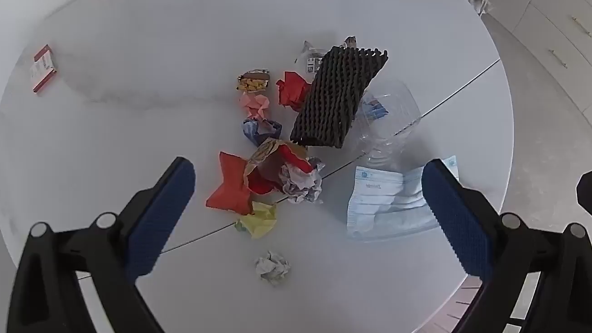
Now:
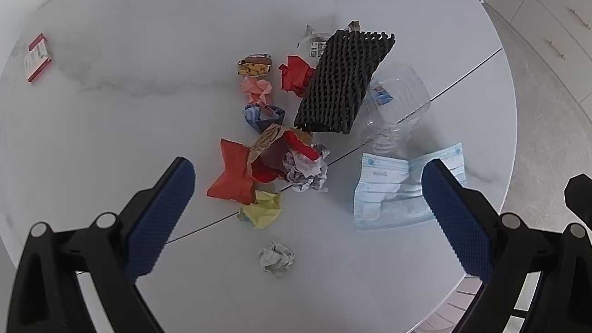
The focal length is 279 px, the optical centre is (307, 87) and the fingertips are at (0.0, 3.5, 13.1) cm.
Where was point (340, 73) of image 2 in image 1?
[334, 89]
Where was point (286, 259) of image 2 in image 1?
[281, 268]
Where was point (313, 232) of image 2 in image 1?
[308, 242]
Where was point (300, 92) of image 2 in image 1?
[297, 107]
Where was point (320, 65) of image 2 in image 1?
[316, 81]
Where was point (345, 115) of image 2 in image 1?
[337, 130]
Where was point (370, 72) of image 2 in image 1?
[362, 88]
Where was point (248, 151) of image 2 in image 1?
[245, 164]
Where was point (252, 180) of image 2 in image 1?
[249, 192]
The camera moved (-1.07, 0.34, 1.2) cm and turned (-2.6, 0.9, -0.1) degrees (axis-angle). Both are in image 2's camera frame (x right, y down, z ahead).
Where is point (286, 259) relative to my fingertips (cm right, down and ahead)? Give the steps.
Same point in image 1: (281, 268)
Lens distortion: too large to triangulate
Estimated depth ≈ 27.1 cm
Right of the camera ≈ -2.3 cm
Down from the camera ≈ 19.3 cm
From the fingertips = (right, down, depth) − fingertips = (-2.3, 19.3, 27.1) − (0.0, 3.5, 13.1) = (-2.3, 15.8, 14.0) cm
Would the fingertips close on that exact spot? no
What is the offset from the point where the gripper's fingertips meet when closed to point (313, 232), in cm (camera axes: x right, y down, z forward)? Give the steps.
Same point in image 1: (308, 242)
Lens distortion: significant, but it mostly cancels in the depth
Corrected for the turn = (308, 242) rotated by (2.6, -0.9, 0.1) degrees = (303, 226)
Disparity in x = 303 − 313 = -10 px
Pixels from centre = 303 − 307 = -4 px
Depth = (focal length × move right − pixels from centre × move ahead) ÷ disparity = (279 × (-1.07) − (-4) × 1.2) ÷ (-10) = (-298.53 − (-4.8)) ÷ (-10) = -293.73 ÷ (-10) = 29.4 cm
Right of the camera ≈ 0.8 cm
Down from the camera ≈ 16.8 cm
From the fingertips = (right, down, depth) − fingertips = (0.8, 16.8, 29.4) − (0.0, 3.5, 13.1) = (0.8, 13.3, 16.3) cm
Would the fingertips close on that exact spot? no
